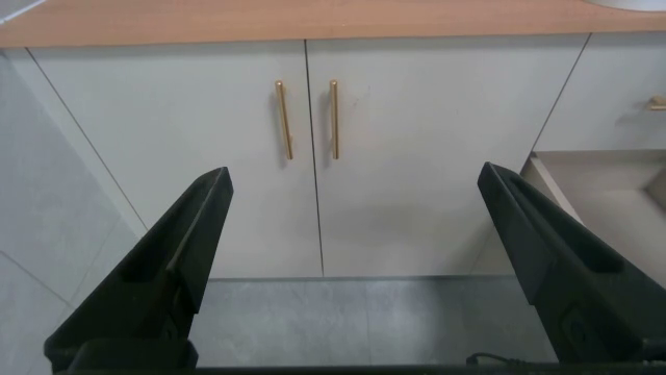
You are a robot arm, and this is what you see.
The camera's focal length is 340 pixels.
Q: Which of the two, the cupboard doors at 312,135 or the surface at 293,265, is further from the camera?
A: Of the cupboard doors at 312,135 and the surface at 293,265, the camera is farther from the surface at 293,265.
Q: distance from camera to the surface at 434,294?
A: From the viewpoint of this photo, the surface at 434,294 is 101.5 centimeters away.
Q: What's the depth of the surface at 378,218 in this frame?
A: Measured from the camera, the surface at 378,218 is 75.0 centimeters away.
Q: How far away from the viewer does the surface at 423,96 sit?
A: From the viewpoint of this photo, the surface at 423,96 is 52.6 centimeters away.
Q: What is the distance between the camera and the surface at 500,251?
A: In camera coordinates, the surface at 500,251 has a depth of 85.8 centimeters.
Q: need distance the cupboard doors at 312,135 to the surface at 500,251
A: The 3D distance between the cupboard doors at 312,135 and the surface at 500,251 comes to 60.0 centimeters.
